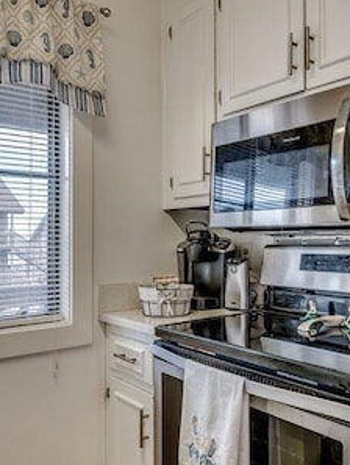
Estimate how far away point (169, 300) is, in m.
1.967
